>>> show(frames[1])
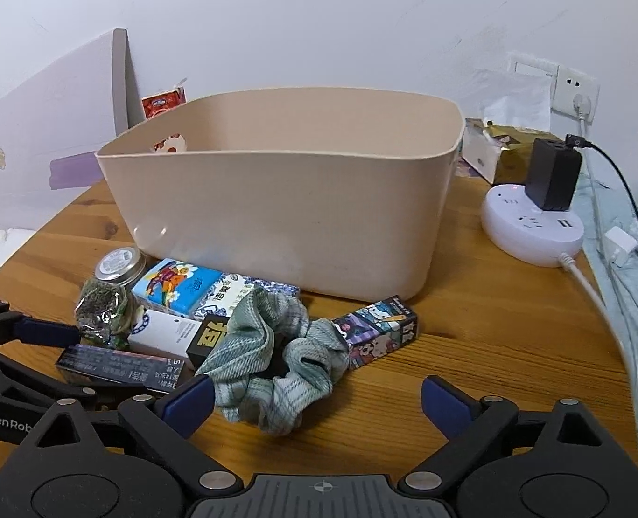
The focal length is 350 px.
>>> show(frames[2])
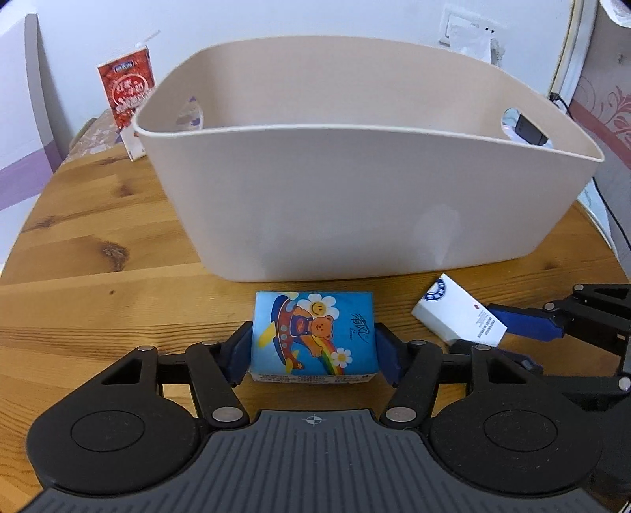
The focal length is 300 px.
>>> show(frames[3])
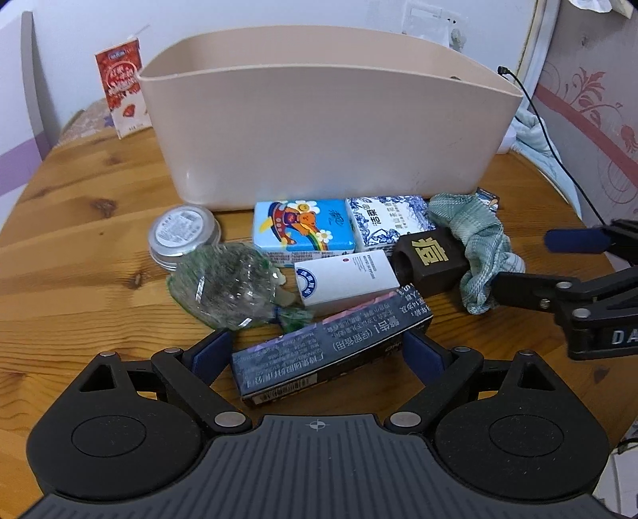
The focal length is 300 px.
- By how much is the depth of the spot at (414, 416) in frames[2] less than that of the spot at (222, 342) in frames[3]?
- 6.7 cm
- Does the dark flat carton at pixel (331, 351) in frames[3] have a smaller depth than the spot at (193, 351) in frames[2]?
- no
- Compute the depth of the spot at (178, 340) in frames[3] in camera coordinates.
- 15.8 cm
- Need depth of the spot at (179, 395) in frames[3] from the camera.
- 6.9 cm
